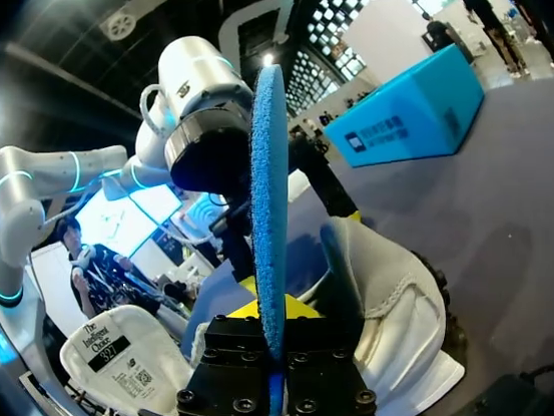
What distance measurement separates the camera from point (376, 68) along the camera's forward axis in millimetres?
4468

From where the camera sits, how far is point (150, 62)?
3443 millimetres

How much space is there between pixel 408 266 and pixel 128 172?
57.7cm

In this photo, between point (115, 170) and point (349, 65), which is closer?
point (115, 170)

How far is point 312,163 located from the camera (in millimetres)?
165

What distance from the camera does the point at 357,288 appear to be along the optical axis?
0.07 m

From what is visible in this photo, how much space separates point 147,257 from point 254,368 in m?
4.67

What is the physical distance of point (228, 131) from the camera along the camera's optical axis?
0.13 m

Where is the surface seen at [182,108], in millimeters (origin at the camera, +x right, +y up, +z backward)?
(-97, 104, -186)

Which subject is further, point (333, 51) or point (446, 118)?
point (333, 51)

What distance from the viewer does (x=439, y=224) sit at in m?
0.18

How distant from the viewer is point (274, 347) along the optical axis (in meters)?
0.07

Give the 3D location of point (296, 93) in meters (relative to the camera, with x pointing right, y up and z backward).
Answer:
(0.713, 4.342, -7.155)

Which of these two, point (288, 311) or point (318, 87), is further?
point (318, 87)

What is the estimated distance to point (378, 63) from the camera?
4.25 m

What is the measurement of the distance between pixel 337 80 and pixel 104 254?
25.169ft

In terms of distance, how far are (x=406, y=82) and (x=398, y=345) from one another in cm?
32.9
